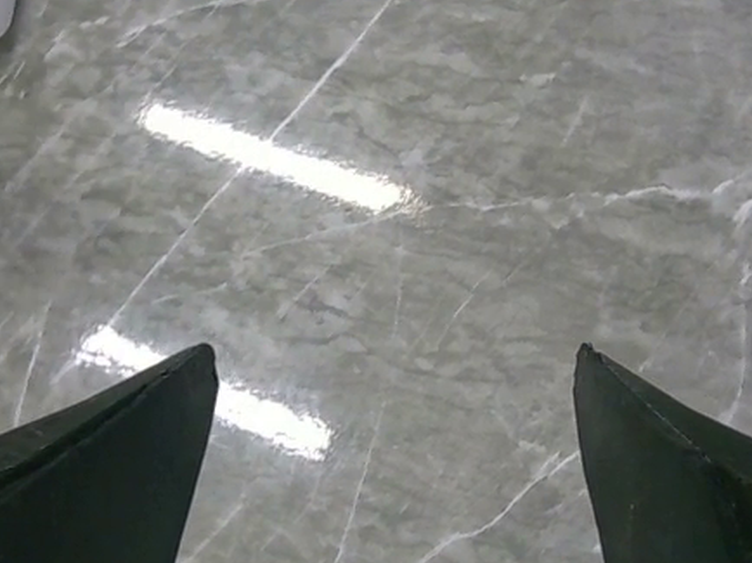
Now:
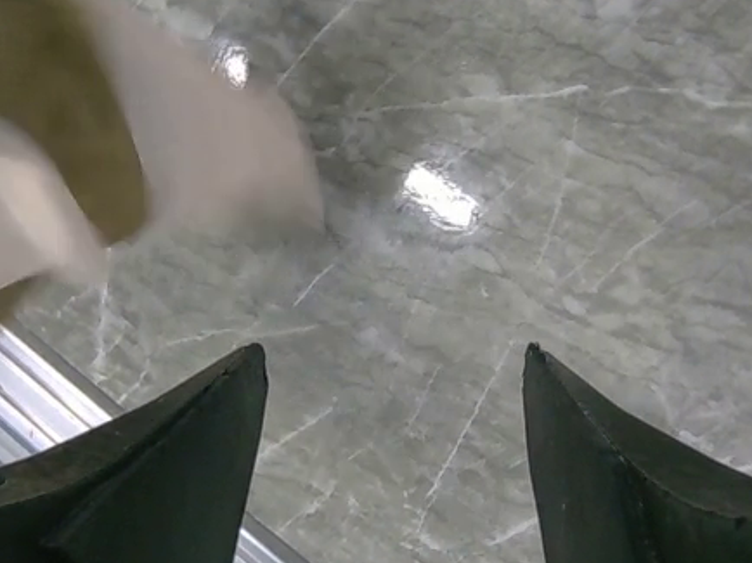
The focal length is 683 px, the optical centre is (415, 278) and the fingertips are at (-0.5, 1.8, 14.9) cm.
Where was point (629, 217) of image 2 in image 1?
[449, 291]
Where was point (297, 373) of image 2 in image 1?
[207, 480]
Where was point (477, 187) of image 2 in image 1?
[339, 292]
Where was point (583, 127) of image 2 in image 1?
[406, 236]
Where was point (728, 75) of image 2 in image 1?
[490, 189]
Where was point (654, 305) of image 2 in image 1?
[479, 350]
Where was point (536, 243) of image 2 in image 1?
[389, 323]
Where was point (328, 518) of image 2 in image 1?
out of view
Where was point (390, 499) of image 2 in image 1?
out of view
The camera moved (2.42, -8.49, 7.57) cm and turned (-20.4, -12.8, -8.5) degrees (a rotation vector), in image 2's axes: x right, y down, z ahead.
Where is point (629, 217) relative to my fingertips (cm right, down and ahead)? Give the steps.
Match in image 1: (449, 291)
Lens distortion: small
With the camera's turn undone = (449, 291) rotated by (20.4, 12.8, 8.5) degrees = (631, 52)
Shift in y = 52 − 217 = -165 px
Pixels from centre = 52 − 278 = -226 px
Depth = (focal length × move down − pixels from centre × move ahead) ÷ shift = (683 × (-8.49) − (-226) × 7.57) ÷ (-165) = (-5798.67 − (-1710.82)) ÷ (-165) = -4087.85 ÷ (-165) = 24.8 cm
Right of the camera = (x − centre x) × depth ÷ focal length = (629 − 415) × 24.8 ÷ 683 = 7.8 cm
Down from the camera = (y − centre y) × depth ÷ focal length = (217 − 278) × 24.8 ÷ 683 = -2.2 cm
From the fingertips = (right, down, depth) − fingertips = (7.8, -2.2, 24.8) − (-0.5, 1.8, 14.9) = (8.3, -4.0, 9.9) cm
Is that point where the fingertips would close? no
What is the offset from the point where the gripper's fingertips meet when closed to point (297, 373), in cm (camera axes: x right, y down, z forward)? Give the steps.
Match in image 1: (207, 480)
Lens distortion: small
With the camera's turn undone = (207, 480) rotated by (20.4, 12.8, 8.5) degrees = (363, 209)
Shift in y = 209 − 373 = -164 px
Pixels from centre = 209 − 278 = -69 px
Depth = (focal length × move down − pixels from centre × move ahead) ÷ shift = (683 × (-8.49) − (-69) × 7.57) ÷ (-164) = (-5798.67 − (-522.33)) ÷ (-164) = -5276.34 ÷ (-164) = 32.2 cm
Right of the camera = (x − centre x) × depth ÷ focal length = (297 − 415) × 32.2 ÷ 683 = -5.6 cm
Down from the camera = (y − centre y) × depth ÷ focal length = (373 − 278) × 32.2 ÷ 683 = 4.5 cm
From the fingertips = (right, down, depth) − fingertips = (-5.6, 4.5, 32.2) − (-0.5, 1.8, 14.9) = (-5.1, 2.7, 17.3) cm
Is that point where the fingertips would close? no
